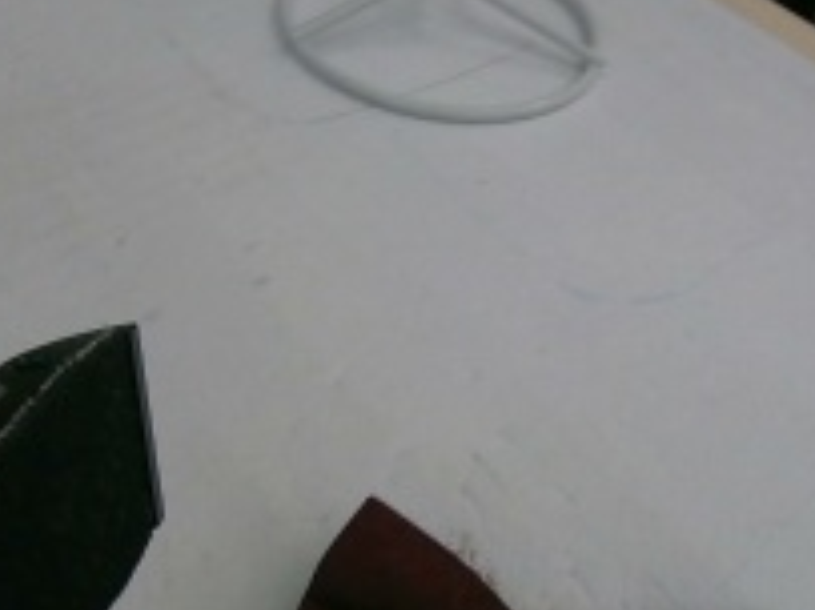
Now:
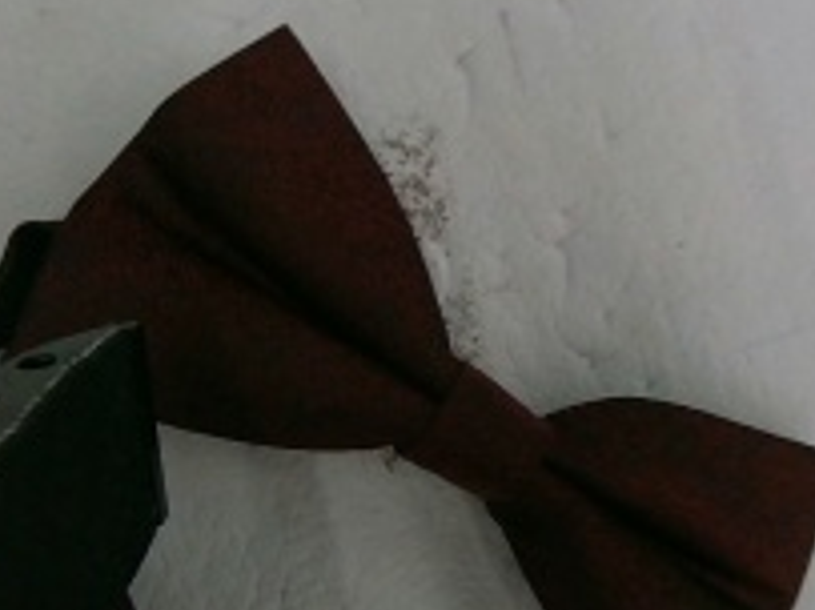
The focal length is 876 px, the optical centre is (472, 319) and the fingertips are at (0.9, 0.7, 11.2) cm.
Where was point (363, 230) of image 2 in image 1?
[463, 588]
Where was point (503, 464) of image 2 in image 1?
out of view
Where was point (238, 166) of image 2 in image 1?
[376, 582]
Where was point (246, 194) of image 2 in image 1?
[387, 597]
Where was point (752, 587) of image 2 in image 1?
out of view
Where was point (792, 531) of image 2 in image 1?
out of view
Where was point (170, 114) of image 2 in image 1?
[326, 568]
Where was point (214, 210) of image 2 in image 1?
out of view
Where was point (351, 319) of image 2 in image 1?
out of view
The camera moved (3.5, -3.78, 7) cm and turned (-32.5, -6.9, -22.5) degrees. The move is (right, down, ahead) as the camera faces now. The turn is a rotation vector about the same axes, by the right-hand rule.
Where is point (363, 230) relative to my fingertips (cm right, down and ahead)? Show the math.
Match in image 1: (463, 588)
Lens distortion: small
With the camera's turn undone = (463, 588) rotated by (32.5, 6.9, 22.5) degrees = (566, 87)
Shift in x = 566 - 363 = 203 px
Pixels from centre = 566 - 472 = 94 px
Depth = (focal length × move right - pixels from centre × move ahead) / shift = (876 × 3.5 - 94 × 7) / 203 = (3066 - 658) / 203 = 2408 / 203 = 11.9 cm
Right of the camera = (x - centre x) × depth / focal length = (363 - 472) × 11.9 / 876 = -1.5 cm
Down from the camera = (y - centre y) × depth / focal length = (230 - 319) × 11.9 / 876 = -1.2 cm
Offset = (right, down, depth) - fingertips = (-1.5, -1.2, 11.9) - (0.9, 0.7, 11.2) = (-2.4, -1.9, 0.7) cm
Between the fingers? maybe
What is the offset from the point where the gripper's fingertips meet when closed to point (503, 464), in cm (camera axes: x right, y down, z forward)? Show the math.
Match in image 1: out of view, so can't triangulate
Estimated depth ≈ 12.5 cm
Right of the camera = (x - centre x) × depth / focal length = (503 - 472) × 12.5 / 876 = 0.4 cm
Down from the camera = (y - centre y) × depth / focal length = (464 - 319) × 12.5 / 876 = 2.1 cm
Offset = (right, down, depth) - fingertips = (0.4, 2.1, 12.5) - (0.9, 0.7, 11.2) = (-0.5, 1.4, 1.3) cm
Between the fingers? maybe
